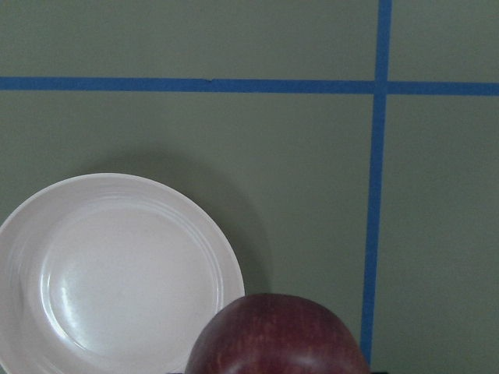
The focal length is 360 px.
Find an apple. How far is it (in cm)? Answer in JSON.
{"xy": [263, 333], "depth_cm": 16.8}
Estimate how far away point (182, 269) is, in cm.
29.5
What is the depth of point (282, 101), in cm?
28.6
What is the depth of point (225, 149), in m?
0.291
